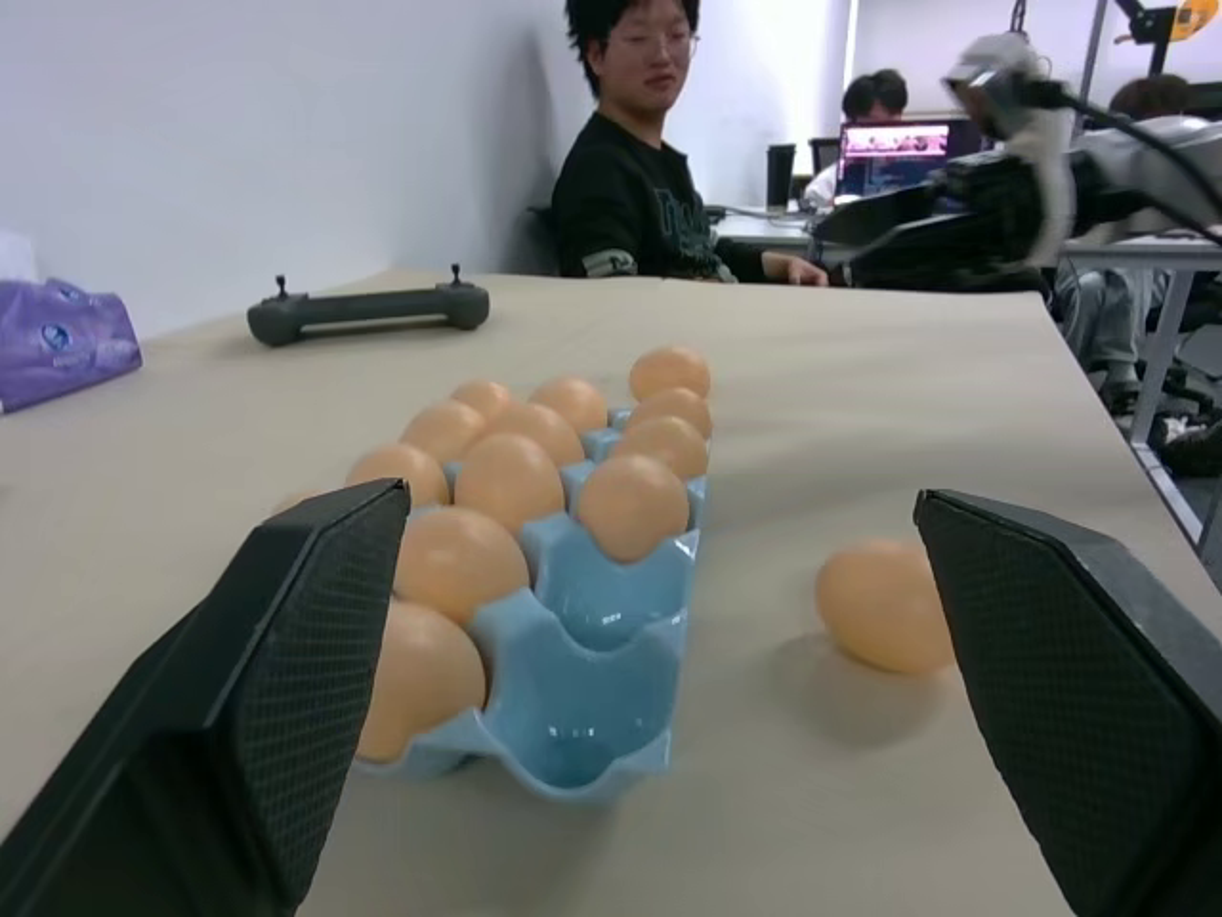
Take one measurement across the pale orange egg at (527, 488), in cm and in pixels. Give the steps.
Actual size ≈ 3.9 cm
Edge pixels: (467, 459), (564, 507)
Size in the image = √((564 − 467)² + (507 − 459)²) = 108 px
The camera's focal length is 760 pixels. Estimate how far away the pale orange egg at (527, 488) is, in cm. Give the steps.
Distance = focal length × actual size / size in the image = 760 × 3.9 / 108 = 27.4 cm
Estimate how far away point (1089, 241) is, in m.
0.377
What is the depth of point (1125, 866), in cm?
6.4
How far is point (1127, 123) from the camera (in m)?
0.353
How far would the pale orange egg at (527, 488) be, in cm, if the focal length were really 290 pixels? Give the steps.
Distance = focal length × actual size / size in the image = 290 × 3.9 / 108 = 10.5 cm
